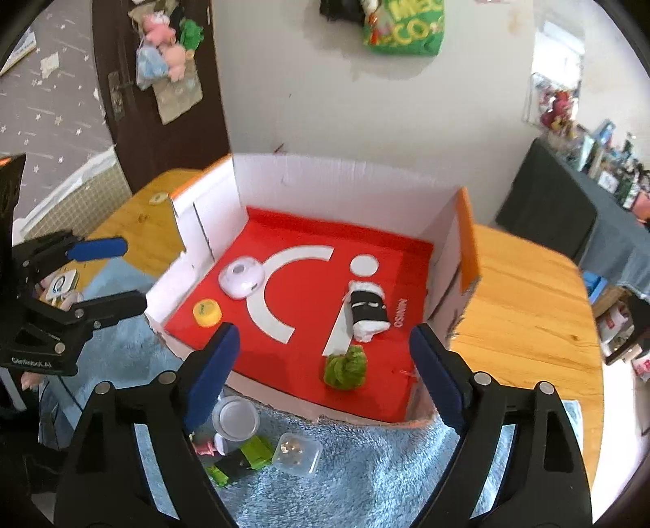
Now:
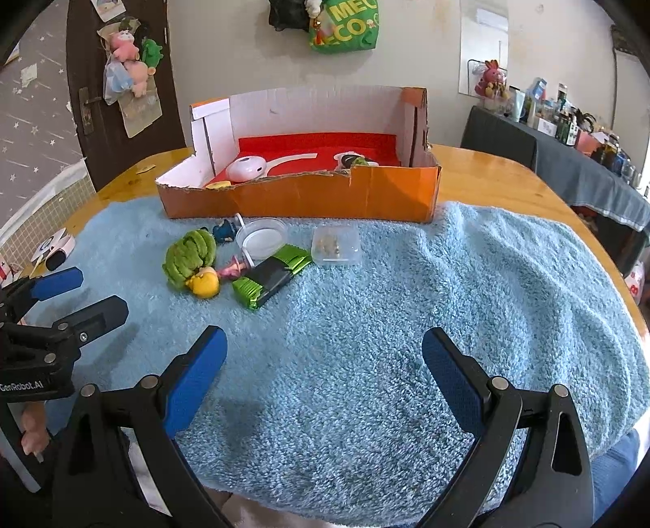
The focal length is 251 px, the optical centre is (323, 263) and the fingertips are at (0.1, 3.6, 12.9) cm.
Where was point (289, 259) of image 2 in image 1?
[254, 459]
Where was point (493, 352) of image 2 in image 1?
out of view
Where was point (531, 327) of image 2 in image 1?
out of view
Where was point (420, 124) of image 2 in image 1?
[456, 297]
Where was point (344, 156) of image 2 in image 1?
[354, 295]
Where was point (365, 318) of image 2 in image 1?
[300, 518]
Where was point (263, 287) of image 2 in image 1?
[229, 478]
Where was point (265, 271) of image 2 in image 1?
[232, 466]
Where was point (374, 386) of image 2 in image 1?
out of view
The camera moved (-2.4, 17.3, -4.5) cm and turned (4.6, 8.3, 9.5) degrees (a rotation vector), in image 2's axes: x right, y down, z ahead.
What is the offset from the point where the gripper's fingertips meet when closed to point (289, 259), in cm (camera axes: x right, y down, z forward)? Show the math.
Same point in image 1: (254, 459)
Lens distortion: too large to triangulate
Depth ≈ 17.0 cm
Right of the camera = (x − centre x) × depth / focal length = (289 − 323) × 17.0 / 251 = -2.3 cm
Down from the camera = (y − centre y) × depth / focal length = (259 − 263) × 17.0 / 251 = -0.3 cm
Offset = (right, down, depth) − fingertips = (-2.3, -0.3, 17.0) − (0.1, 3.6, 12.9) = (-2.4, -3.9, 4.1) cm
Between the fingers? no
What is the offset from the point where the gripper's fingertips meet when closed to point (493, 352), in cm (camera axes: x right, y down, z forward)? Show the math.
Same point in image 1: out of view, so can't triangulate
Depth ≈ 11.4 cm
Right of the camera ≈ 9.8 cm
Down from the camera ≈ 5.2 cm
Offset = (right, down, depth) − fingertips = (9.8, 5.2, 11.4) − (0.1, 3.6, 12.9) = (9.7, 1.6, -1.5) cm
Between the fingers? no
